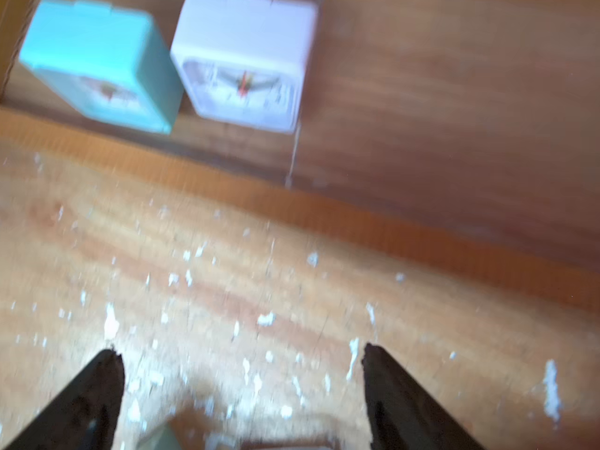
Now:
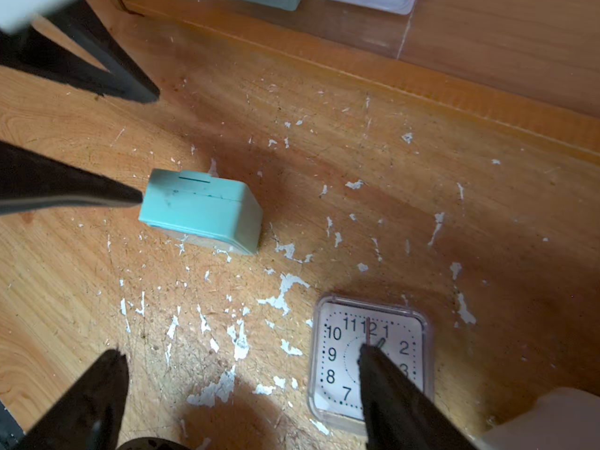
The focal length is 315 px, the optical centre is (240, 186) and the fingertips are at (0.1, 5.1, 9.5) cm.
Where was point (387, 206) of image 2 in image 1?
[302, 339]
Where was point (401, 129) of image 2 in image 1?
[305, 250]
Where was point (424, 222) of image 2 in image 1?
[340, 353]
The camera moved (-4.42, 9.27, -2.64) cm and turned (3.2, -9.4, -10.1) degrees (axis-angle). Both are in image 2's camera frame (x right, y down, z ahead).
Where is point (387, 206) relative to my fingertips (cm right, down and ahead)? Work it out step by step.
Same point in image 1: (302, 339)
Lens distortion: small
With the camera's turn undone = (302, 339) rotated by (-3.2, 9.4, 10.1) degrees = (328, 382)
Disparity in y = 382 − 206 = 176 px
Pixels from centre = 382 − 186 = 196 px
Depth = (focal length × move down − pixels from centre × move ahead) ÷ disparity = (315 × 9.27 − 196 × (-2.64)) ÷ 176 = (2920.05 − (-517.44)) ÷ 176 = 3437.49 ÷ 176 = 19.5 cm
Right of the camera = (x − centre x) × depth ÷ focal length = (387 − 240) × 19.5 ÷ 315 = 9.1 cm
Down from the camera = (y − centre y) × depth ÷ focal length = (206 − 186) × 19.5 ÷ 315 = 1.2 cm
Offset = (right, down, depth) − fingertips = (9.1, 1.2, 19.5) − (0.1, 5.1, 9.5) = (9.0, -3.9, 10.0) cm
Would closing now pinch that exact spot? no
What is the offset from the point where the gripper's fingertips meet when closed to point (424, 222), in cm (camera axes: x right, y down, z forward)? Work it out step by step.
Same point in image 1: (340, 353)
Lens distortion: small
With the camera's turn undone = (340, 353) rotated by (-3.2, 9.4, 10.1) degrees = (368, 409)
Disparity in y = 409 − 222 = 187 px
Pixels from centre = 409 − 186 = 223 px
Depth = (focal length × move down − pixels from centre × move ahead) ÷ disparity = (315 × 9.27 − 223 × (-2.64)) ÷ 187 = (2920.05 − (-588.72)) ÷ 187 = 3508.77 ÷ 187 = 18.8 cm
Right of the camera = (x − centre x) × depth ÷ focal length = (424 − 240) × 18.8 ÷ 315 = 11.0 cm
Down from the camera = (y − centre y) × depth ÷ focal length = (222 − 186) × 18.8 ÷ 315 = 2.1 cm
Offset = (right, down, depth) − fingertips = (11.0, 2.1, 18.8) − (0.1, 5.1, 9.5) = (10.9, -3.0, 9.3) cm
Would closing now pinch that exact spot? no
